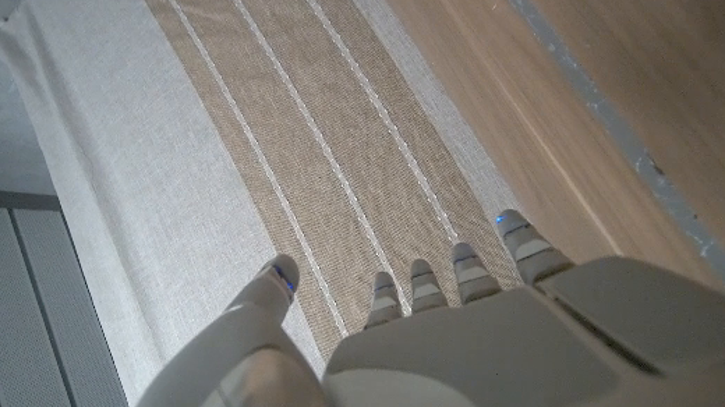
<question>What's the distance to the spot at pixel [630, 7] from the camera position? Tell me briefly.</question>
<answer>The z-distance from the camera to the spot at pixel [630, 7] is 6.6 inches.</answer>
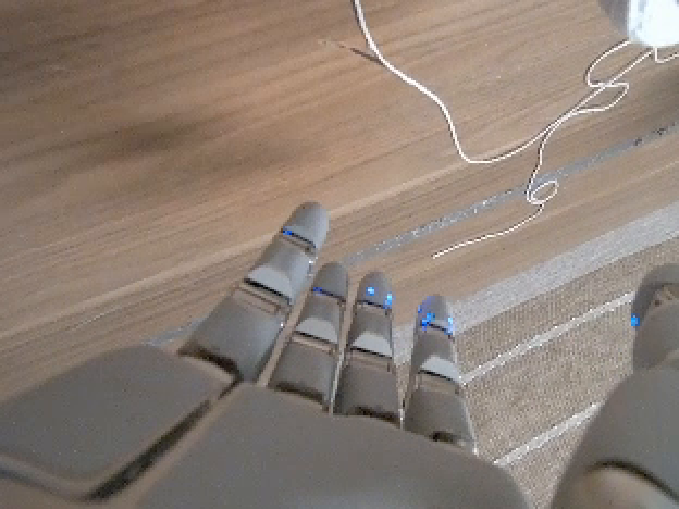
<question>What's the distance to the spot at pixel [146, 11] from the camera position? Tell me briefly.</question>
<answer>The z-distance from the camera to the spot at pixel [146, 11] is 6.8 inches.</answer>
